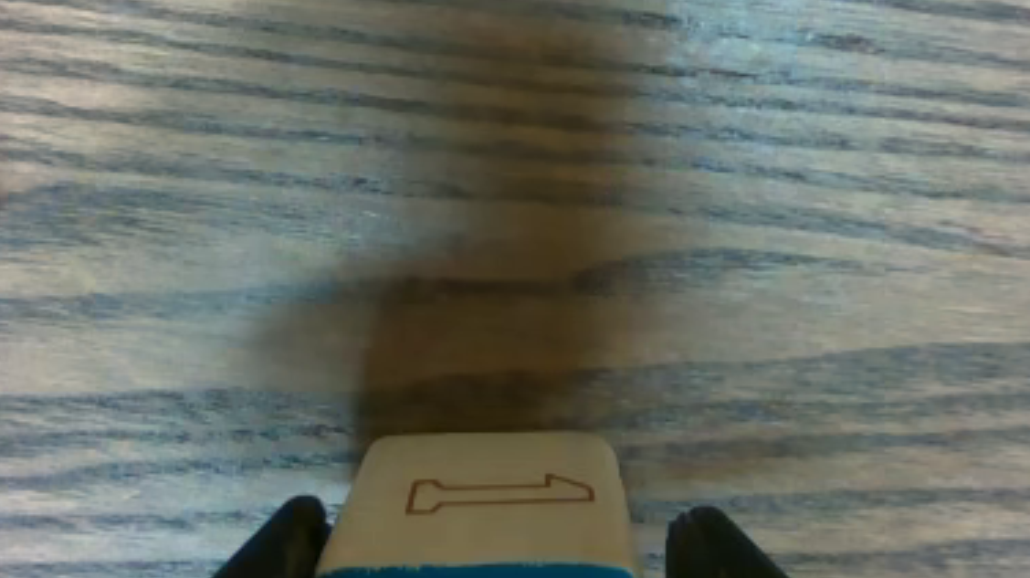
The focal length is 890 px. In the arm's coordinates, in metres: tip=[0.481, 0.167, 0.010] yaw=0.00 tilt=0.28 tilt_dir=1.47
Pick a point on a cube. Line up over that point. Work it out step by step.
Cube: at (483, 571)
Going straight down, the gripper lands at: (524, 550)
Error right in the picture ~ -0.004 m
Error up in the picture ~ 0.009 m (as if seen from straight overhead; perspective puts the point's pixel below the landing spot)
Picture right, in the arm's axes = (cos(yaw), sin(yaw)) = (cos(0.00), sin(0.00)) = (1.000, 0.000)
Picture up, in the arm's axes = (-sin(yaw), cos(yaw)) = (0.000, 1.000)
Move = error right * picture right + error up * picture up = -0.004 * (1.000, 0.000) + 0.009 * (0.000, 1.000) = (-0.004, 0.009) m
Goal = tip + move = (0.481, 0.167) + (-0.004, 0.009) = (0.477, 0.176) m
Distance to move = sqrt((-0.004)**2 + 0.009**2) = 0.010 m
Lined up to begin with (within 0.02 m)? 0.010 < 0.02, so yes
